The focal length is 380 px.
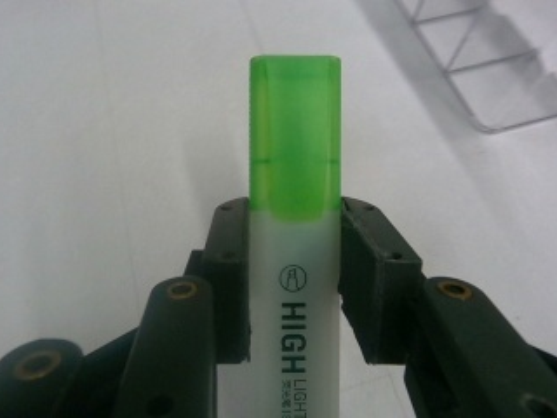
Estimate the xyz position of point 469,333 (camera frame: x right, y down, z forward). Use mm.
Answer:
(30, 19, 60)

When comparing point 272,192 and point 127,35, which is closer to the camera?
point 272,192

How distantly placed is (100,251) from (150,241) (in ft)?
0.076

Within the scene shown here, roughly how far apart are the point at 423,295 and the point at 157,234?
131mm

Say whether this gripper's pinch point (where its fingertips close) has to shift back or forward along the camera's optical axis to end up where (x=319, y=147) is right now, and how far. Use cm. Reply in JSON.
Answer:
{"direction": "back", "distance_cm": 2.5}

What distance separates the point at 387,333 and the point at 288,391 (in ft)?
0.102

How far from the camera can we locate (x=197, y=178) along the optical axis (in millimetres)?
185

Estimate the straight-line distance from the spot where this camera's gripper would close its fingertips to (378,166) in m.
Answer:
0.095

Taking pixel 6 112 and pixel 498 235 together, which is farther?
pixel 6 112

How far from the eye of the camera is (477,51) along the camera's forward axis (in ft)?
0.737

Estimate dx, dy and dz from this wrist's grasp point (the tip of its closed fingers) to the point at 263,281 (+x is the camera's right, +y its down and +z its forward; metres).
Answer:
(-0.007, 0.011, -0.023)

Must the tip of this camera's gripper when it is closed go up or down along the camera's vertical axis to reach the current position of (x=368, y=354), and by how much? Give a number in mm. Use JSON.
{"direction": "down", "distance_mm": 23}

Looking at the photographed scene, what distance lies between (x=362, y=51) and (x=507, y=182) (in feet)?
0.350

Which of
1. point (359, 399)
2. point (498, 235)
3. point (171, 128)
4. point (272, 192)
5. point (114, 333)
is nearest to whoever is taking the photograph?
point (272, 192)

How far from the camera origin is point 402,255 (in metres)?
0.075

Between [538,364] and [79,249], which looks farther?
[79,249]

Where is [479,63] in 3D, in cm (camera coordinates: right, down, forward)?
(11.5, -8.3, 22.1)

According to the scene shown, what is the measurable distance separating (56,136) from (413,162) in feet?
0.607

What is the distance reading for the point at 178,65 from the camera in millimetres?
217

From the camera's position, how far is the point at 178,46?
22.3 centimetres

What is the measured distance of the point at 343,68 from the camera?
0.218 meters

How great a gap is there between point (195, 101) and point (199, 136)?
0.023m

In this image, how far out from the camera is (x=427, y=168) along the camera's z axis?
0.627 ft

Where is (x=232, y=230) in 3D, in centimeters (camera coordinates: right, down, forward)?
(-1.1, 0.5, 8.5)

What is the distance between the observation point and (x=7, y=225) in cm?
17.2

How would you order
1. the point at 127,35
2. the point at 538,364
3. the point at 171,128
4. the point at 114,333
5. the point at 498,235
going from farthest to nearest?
the point at 127,35 > the point at 171,128 > the point at 498,235 > the point at 114,333 > the point at 538,364

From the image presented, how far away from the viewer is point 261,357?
0.091m
